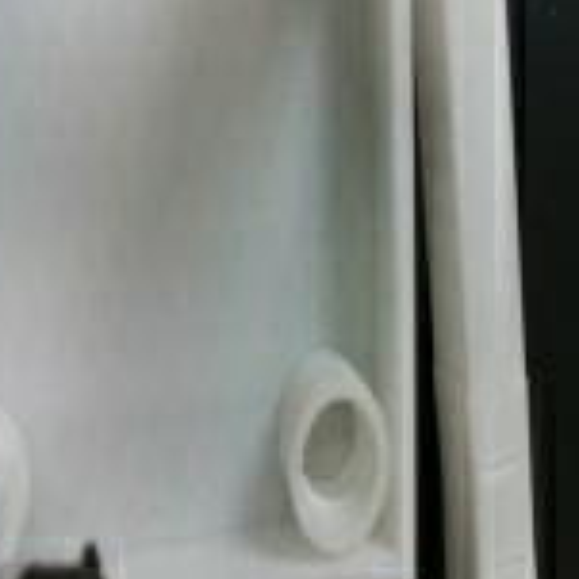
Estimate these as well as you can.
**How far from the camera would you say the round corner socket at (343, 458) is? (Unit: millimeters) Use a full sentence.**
The estimated depth of the round corner socket at (343, 458) from the camera is 209 millimetres.

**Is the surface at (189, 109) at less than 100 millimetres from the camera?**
no

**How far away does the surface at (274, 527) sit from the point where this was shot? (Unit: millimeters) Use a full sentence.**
Judging by eye, the surface at (274, 527) is 217 millimetres from the camera.

